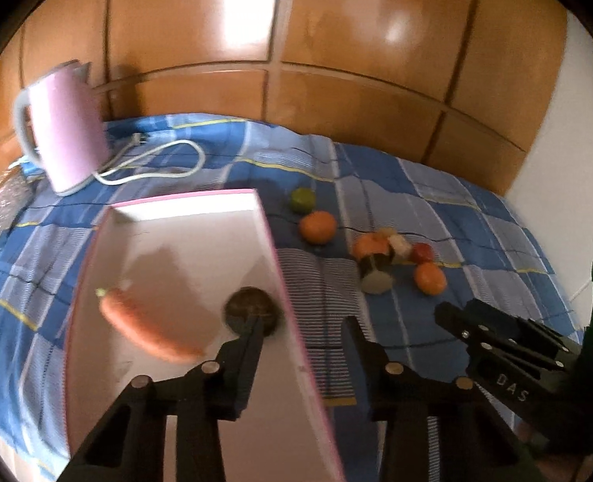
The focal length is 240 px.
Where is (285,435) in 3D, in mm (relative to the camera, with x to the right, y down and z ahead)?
(-8, 134, 127)

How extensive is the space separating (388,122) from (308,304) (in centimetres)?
44.7

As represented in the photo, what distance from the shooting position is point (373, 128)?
470mm

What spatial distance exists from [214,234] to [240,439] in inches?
7.96

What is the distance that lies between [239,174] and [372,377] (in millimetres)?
317

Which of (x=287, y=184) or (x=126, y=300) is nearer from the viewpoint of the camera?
(x=126, y=300)

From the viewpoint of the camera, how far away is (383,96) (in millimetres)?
416

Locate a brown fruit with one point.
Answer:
[250,308]

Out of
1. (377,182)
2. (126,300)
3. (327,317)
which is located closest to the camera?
(126,300)

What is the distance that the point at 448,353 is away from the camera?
0.184m

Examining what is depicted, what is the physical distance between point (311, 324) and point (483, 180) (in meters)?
0.690

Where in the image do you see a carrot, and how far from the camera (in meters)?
(146,326), 0.145 meters

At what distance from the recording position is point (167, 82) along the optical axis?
36.6cm

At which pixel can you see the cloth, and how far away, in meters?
[460, 204], 0.396 meters

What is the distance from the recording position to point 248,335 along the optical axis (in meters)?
0.097

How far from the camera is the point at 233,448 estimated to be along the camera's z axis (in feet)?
0.375

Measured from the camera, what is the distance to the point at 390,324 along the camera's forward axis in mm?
207

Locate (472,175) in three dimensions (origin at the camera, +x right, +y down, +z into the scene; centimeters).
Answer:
(49.4, -19.7, 53.1)

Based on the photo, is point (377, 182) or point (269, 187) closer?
point (269, 187)

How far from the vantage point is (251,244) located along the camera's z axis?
25.1 centimetres
